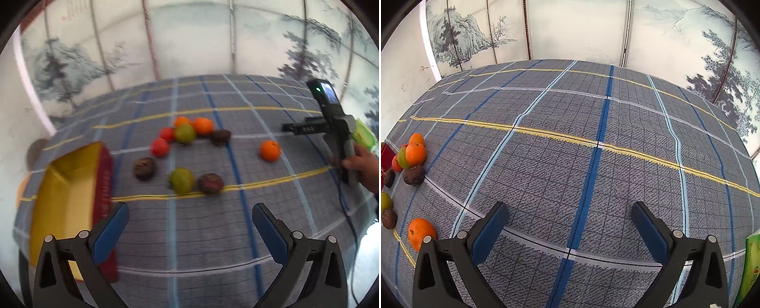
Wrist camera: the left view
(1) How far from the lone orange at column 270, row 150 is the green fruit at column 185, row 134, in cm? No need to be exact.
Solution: around 18 cm
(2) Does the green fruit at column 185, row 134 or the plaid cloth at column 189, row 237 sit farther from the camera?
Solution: the green fruit
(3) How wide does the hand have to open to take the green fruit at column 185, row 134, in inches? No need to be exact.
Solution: around 2 in
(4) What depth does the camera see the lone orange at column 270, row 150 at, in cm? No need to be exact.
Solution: around 25 cm
